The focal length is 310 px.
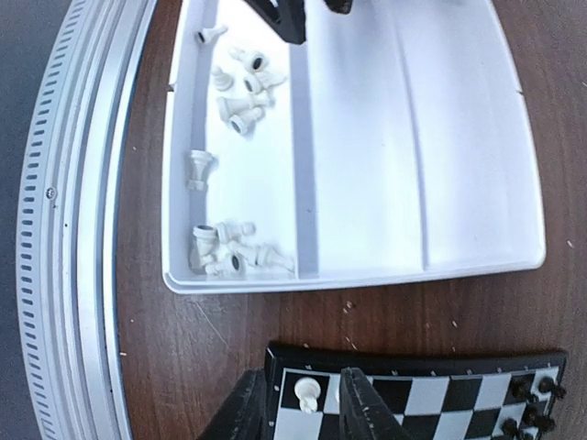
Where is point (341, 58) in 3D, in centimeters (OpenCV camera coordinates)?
(3.6, -13.0, 23.0)

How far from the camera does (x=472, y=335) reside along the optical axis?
0.22m

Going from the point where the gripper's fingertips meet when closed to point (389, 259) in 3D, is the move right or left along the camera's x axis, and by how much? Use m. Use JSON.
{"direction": "right", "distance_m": 0.064}

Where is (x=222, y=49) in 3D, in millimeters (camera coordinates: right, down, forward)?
(-63, -141, 230)

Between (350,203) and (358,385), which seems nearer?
(358,385)

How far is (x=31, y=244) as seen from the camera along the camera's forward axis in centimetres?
21.8

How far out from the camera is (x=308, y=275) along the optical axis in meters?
0.21

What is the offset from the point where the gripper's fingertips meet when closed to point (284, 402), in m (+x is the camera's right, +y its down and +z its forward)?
(-0.011, 0.078, 0.104)

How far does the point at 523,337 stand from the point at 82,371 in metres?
0.40

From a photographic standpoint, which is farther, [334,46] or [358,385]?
[334,46]

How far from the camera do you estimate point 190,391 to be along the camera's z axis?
21.2cm

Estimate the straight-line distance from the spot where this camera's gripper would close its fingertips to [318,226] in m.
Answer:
0.14

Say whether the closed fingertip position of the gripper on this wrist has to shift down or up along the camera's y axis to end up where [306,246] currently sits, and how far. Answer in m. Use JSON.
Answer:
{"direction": "up", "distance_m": 0.035}

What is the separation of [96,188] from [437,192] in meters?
0.28

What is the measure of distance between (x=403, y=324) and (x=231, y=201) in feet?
0.52

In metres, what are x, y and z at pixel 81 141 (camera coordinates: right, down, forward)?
(-0.195, -0.068, 0.227)

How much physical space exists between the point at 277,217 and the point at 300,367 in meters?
0.11

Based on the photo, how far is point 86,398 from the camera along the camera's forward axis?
20.9cm

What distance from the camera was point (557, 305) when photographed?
217mm

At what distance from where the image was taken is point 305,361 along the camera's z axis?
0.653 feet

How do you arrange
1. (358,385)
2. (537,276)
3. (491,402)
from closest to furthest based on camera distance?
(358,385) < (491,402) < (537,276)

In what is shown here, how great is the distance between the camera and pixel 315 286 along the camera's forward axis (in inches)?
7.01

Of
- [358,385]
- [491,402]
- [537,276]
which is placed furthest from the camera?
[537,276]

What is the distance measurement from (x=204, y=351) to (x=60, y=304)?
143mm

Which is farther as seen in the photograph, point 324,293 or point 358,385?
point 324,293

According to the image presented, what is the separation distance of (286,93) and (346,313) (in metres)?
0.17

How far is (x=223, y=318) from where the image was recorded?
0.22 m
